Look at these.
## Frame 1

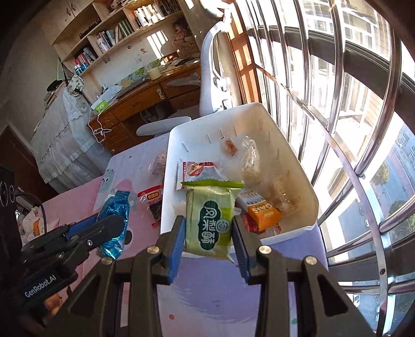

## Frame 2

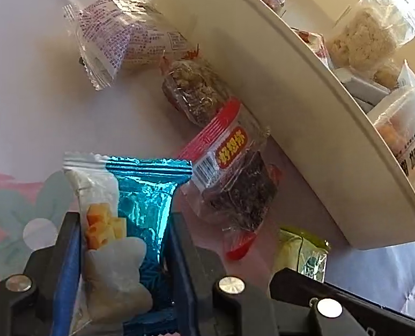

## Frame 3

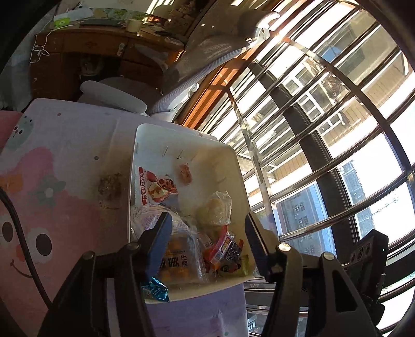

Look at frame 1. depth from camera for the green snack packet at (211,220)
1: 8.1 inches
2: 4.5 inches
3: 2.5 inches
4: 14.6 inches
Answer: 2
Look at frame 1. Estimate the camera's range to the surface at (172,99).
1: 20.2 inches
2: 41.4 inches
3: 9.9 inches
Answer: 2
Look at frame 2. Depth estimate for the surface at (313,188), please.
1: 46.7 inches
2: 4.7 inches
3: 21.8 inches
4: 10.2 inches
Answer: 4
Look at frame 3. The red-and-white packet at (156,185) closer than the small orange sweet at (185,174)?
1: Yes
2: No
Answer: 1
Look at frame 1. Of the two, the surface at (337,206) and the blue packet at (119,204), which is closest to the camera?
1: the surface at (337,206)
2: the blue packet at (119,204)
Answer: 2
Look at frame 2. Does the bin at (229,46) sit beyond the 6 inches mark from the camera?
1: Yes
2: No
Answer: 1
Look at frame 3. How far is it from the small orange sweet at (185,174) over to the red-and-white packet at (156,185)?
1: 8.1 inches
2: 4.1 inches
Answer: 2
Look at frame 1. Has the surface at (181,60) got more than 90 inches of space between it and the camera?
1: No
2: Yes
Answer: 1
